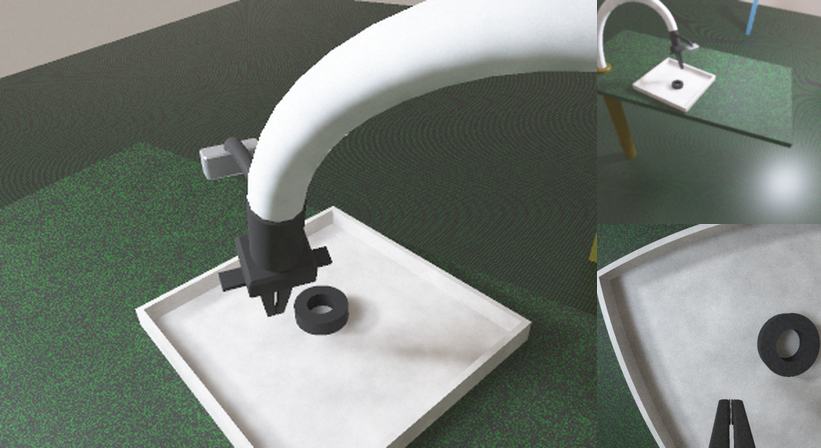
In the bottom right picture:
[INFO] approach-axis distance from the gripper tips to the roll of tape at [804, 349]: 5.4 centimeters
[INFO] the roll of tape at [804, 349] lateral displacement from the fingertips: 7.5 centimeters to the right
